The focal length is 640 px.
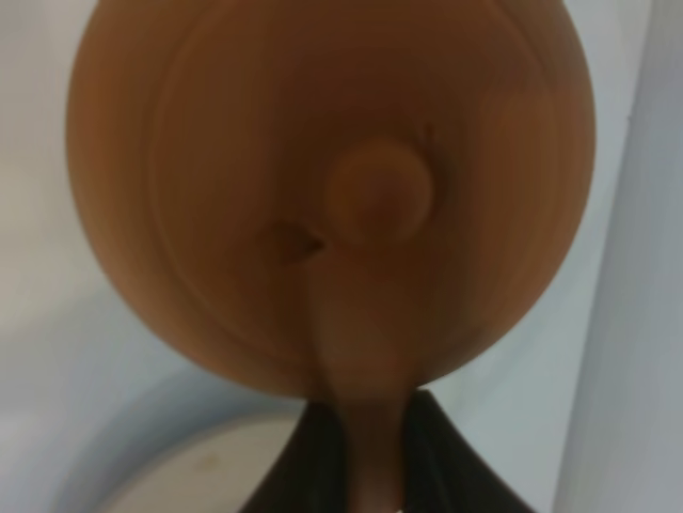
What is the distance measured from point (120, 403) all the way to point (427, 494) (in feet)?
0.360

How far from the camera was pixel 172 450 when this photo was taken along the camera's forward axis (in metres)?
0.183

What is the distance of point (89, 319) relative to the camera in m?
0.160

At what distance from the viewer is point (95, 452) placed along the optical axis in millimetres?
171

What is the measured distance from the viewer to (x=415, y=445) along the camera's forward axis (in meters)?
0.095

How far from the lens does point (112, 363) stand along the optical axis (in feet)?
0.546

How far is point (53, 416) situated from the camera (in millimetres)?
162

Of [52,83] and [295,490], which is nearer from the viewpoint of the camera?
[295,490]

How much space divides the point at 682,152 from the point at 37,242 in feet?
0.895

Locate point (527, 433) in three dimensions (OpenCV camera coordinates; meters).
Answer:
(0.088, 0.080, 0.301)

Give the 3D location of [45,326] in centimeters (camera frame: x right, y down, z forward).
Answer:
(-7.0, 1.6, 15.4)

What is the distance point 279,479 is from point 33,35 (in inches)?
4.08

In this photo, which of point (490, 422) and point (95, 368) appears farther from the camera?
point (490, 422)

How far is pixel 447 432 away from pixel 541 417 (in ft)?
0.737

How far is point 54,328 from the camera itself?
0.156m

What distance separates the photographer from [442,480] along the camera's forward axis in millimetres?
85

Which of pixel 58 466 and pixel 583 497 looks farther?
pixel 583 497

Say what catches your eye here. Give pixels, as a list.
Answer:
- teapot (332, 192)
